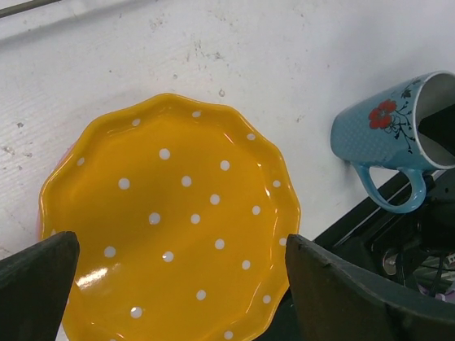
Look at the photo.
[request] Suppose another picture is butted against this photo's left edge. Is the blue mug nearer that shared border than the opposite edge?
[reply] no
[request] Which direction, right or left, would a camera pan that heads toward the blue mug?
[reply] right
